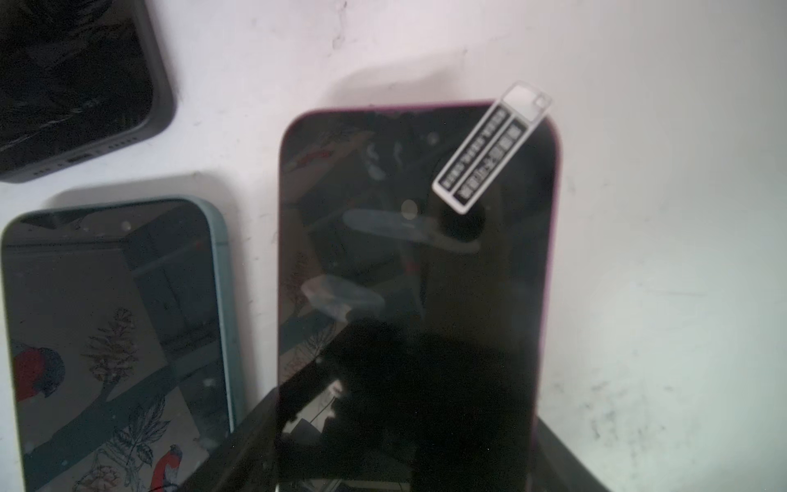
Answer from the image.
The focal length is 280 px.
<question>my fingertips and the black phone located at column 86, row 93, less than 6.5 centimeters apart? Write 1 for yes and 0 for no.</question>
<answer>0</answer>
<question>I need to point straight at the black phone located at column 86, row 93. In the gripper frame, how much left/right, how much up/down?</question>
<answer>10.2 centimeters to the left, 8.7 centimeters up</answer>
